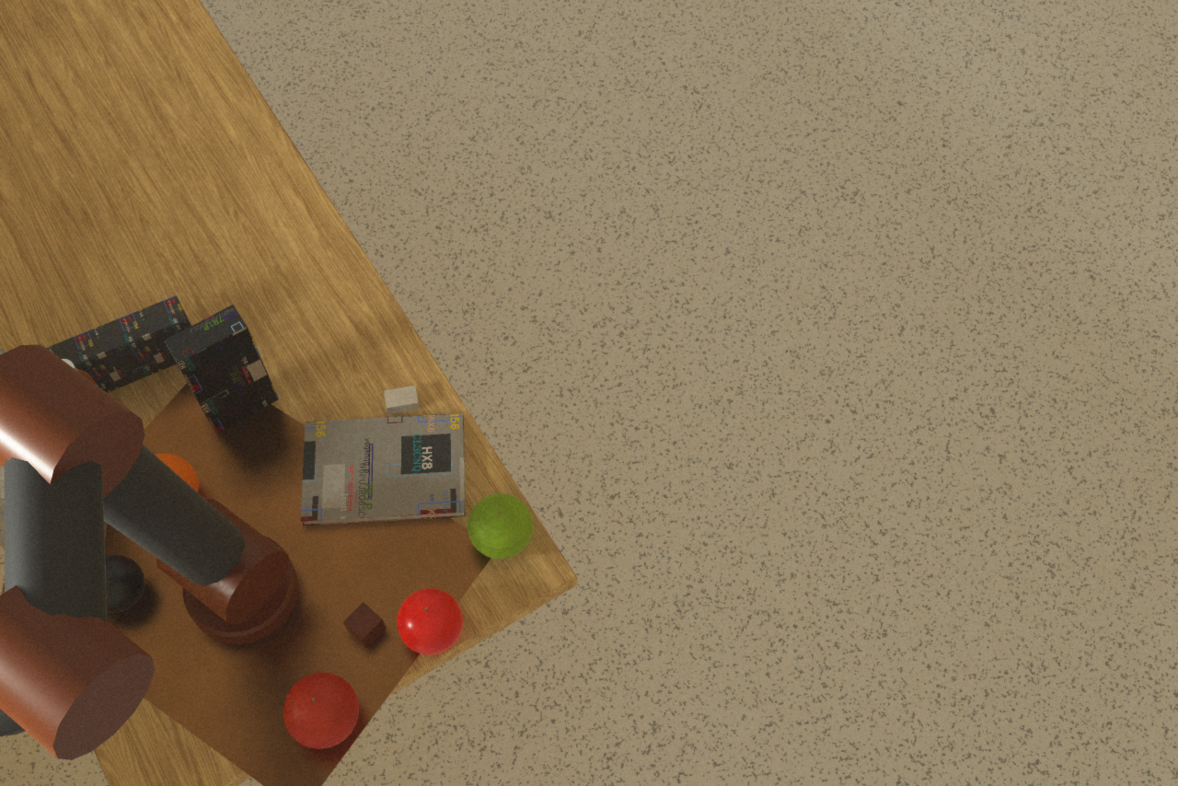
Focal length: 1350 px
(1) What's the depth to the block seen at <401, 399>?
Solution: About 1.68 meters.
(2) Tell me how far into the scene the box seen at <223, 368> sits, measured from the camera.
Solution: About 1.58 meters.
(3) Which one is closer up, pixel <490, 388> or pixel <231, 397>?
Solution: Pixel <231, 397>.
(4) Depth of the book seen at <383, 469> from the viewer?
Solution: About 1.64 meters.
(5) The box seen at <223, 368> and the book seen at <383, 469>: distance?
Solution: About 0.22 meters.
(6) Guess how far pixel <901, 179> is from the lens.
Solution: About 2.63 meters.
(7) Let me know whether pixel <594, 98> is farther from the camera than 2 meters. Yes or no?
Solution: Yes.
